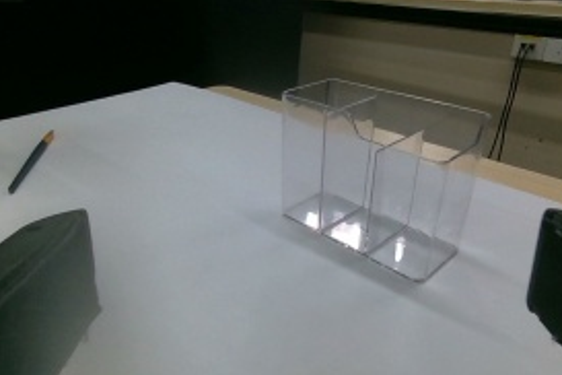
width across the box at [402, 200] - 130 millimetres.
the box at [402, 200] distance from the pen at [38, 151] - 383 millimetres.
the box at [402, 200] depth estimate - 277 millimetres.
